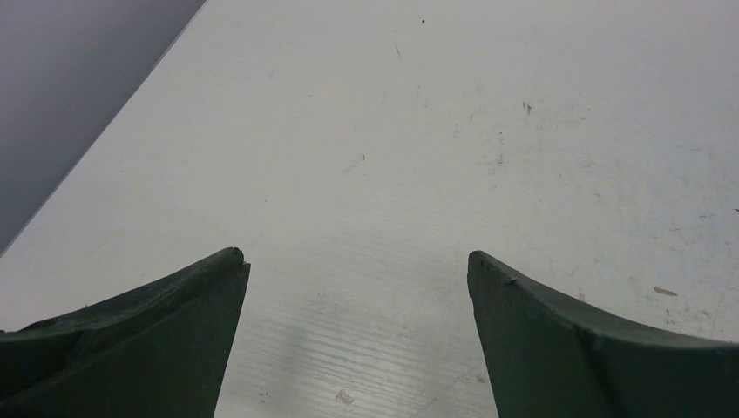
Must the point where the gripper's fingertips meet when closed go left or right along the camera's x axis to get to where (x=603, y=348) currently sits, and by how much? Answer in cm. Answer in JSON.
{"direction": "right", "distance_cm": 4.4}

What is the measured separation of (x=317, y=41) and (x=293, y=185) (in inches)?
5.98

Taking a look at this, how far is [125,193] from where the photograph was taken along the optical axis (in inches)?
9.93

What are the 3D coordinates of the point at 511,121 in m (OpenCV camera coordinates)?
(0.108, -0.070, 0.284)

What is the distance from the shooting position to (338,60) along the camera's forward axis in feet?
1.041

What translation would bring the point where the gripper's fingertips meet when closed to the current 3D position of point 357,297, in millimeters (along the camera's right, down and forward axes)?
(0, 31, 67)

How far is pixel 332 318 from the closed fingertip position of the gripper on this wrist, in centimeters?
7.6

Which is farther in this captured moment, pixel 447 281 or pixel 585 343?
pixel 447 281

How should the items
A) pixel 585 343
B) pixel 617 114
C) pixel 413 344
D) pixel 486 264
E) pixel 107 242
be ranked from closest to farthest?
pixel 585 343, pixel 486 264, pixel 413 344, pixel 107 242, pixel 617 114

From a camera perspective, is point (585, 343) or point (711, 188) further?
point (711, 188)

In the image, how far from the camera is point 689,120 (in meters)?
0.283

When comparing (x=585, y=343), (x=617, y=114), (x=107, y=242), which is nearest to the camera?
(x=585, y=343)

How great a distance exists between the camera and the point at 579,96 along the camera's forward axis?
29.6 centimetres

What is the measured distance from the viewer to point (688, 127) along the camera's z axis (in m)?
0.280

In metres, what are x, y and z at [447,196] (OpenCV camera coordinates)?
(0.053, -0.011, 0.250)

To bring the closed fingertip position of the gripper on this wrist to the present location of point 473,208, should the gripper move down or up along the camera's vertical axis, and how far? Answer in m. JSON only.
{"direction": "up", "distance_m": 0.020}

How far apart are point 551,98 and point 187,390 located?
30.7 centimetres

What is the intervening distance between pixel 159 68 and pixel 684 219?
407 millimetres

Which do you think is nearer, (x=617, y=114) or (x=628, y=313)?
(x=628, y=313)

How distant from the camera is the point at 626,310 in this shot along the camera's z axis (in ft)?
0.698

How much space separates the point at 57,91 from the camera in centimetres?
27.9

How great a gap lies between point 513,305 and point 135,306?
9.4 cm

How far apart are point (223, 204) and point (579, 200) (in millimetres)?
235

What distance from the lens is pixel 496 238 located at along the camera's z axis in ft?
0.772

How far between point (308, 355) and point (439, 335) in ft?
0.235

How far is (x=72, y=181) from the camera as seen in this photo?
10.12 inches

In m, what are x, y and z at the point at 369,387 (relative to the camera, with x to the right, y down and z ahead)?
(0.001, 0.089, 0.194)
